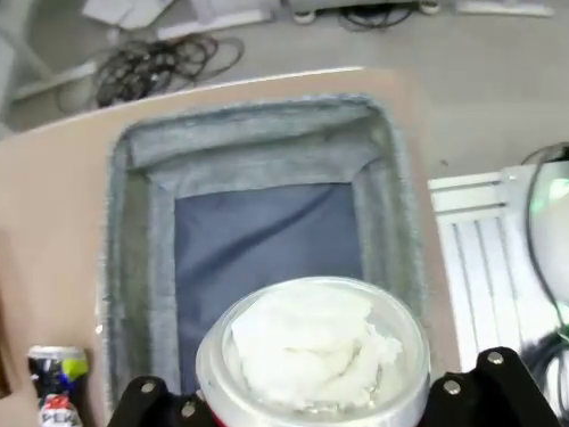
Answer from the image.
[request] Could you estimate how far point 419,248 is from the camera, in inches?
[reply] Approximately 10.2 inches.
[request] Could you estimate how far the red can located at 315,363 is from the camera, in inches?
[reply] Approximately 3.7 inches.
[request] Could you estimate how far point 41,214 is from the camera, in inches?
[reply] Approximately 15.1 inches.
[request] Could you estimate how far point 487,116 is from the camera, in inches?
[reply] Approximately 51.5 inches.
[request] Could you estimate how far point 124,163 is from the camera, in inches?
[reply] Approximately 12.3 inches.
